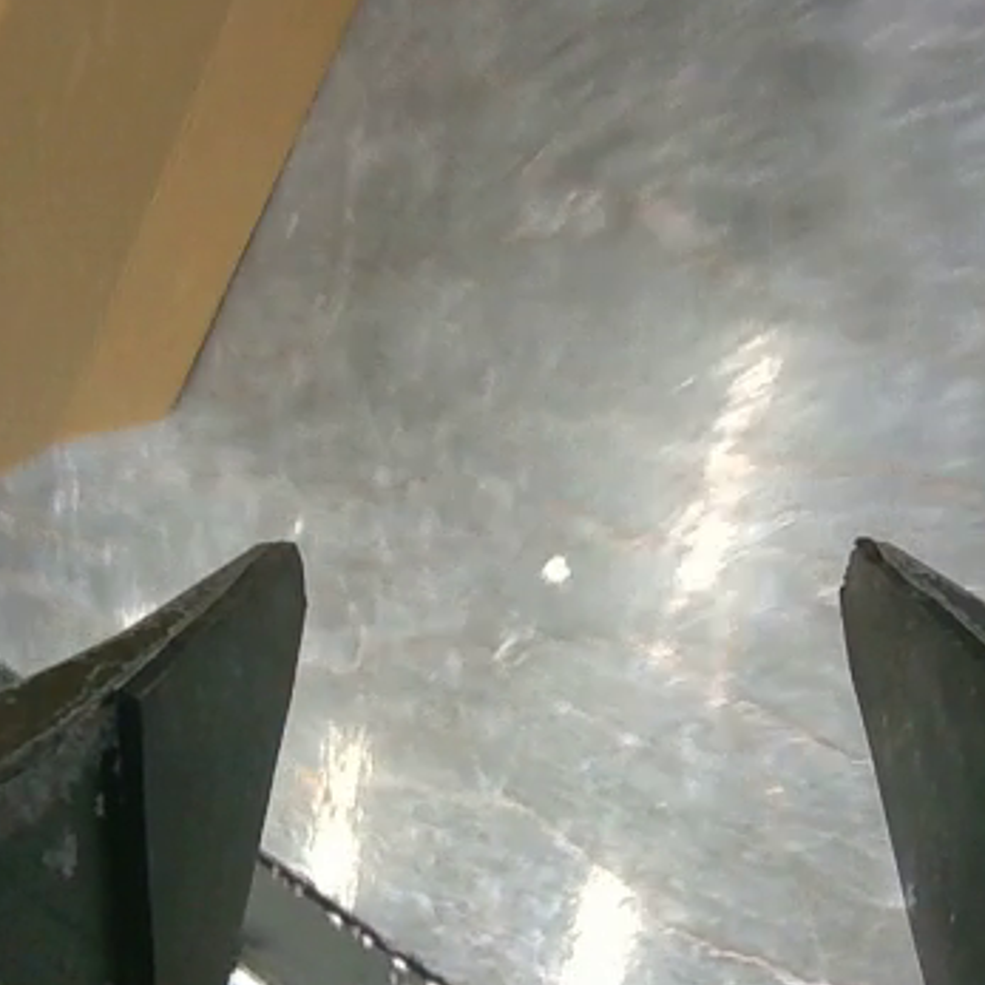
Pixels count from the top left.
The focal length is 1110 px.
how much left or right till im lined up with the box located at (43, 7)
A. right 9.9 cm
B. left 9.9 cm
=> B. left 9.9 cm
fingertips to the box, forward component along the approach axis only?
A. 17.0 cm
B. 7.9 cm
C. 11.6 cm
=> C. 11.6 cm
